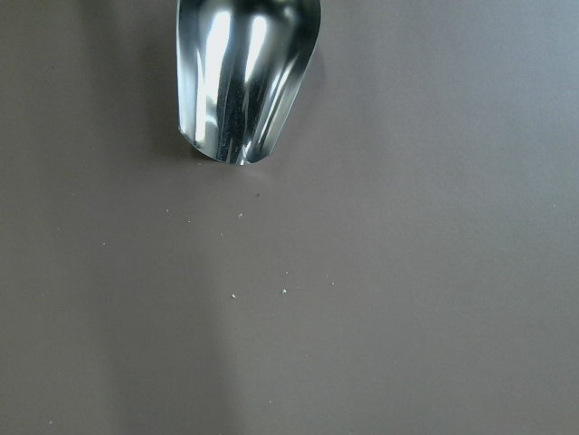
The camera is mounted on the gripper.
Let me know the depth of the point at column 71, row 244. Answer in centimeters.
About 32.0 cm
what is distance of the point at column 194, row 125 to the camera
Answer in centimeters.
About 29.9 cm
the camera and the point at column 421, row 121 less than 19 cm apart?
Nope
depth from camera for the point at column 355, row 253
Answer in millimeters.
About 325 mm
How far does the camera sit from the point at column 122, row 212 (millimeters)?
About 320 mm
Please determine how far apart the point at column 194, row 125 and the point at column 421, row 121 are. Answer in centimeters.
About 17.2 cm
